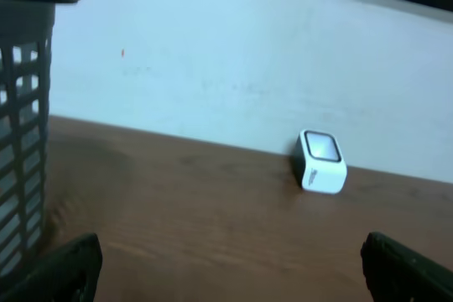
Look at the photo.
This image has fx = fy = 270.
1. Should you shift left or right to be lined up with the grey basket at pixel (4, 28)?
Left
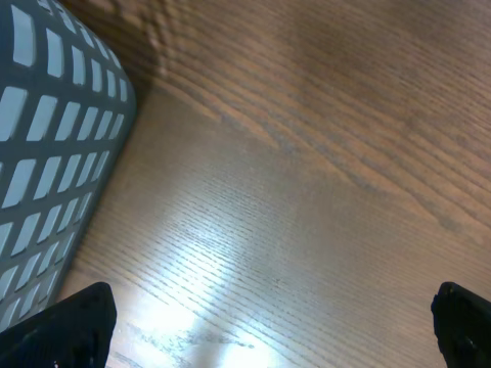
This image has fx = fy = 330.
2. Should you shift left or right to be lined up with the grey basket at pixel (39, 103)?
Left
